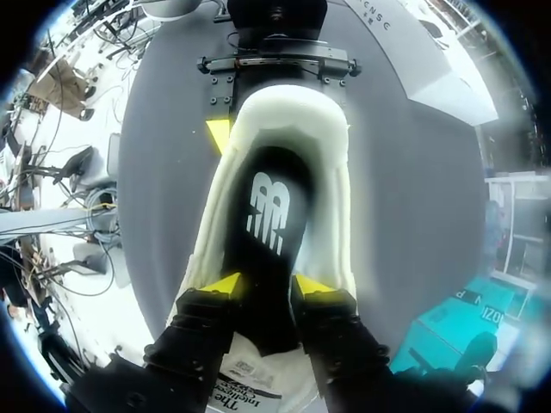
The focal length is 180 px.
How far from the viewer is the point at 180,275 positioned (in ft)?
0.552

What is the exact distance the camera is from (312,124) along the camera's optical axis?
0.062m

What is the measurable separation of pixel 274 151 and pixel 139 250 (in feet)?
0.598

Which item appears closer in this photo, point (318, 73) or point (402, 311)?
point (318, 73)

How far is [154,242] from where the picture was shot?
16.6cm

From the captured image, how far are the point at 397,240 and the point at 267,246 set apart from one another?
6.29 inches

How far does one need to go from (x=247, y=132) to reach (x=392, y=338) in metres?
0.338

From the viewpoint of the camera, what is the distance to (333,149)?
0.233ft

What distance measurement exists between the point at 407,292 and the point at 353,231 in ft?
0.471

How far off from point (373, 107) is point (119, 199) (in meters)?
0.325

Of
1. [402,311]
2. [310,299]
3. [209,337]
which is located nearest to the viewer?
[209,337]

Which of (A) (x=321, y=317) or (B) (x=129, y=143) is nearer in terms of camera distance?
(A) (x=321, y=317)

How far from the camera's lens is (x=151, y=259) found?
16.7 cm

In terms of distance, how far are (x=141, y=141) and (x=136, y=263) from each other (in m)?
0.144

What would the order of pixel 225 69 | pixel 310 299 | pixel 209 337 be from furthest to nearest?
pixel 225 69 → pixel 310 299 → pixel 209 337

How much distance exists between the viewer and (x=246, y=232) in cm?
13.4

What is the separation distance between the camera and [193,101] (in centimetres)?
16.1

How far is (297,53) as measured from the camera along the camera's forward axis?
0.343 ft

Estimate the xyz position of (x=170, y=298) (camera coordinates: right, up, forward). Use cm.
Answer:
(-11.5, -10.4, 16.9)

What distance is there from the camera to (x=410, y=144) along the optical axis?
172 millimetres

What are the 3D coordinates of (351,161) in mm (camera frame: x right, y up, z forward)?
(84, 49, 170)

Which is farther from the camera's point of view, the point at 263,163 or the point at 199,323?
the point at 263,163

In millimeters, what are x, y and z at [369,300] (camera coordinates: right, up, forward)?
(123, -114, 178)
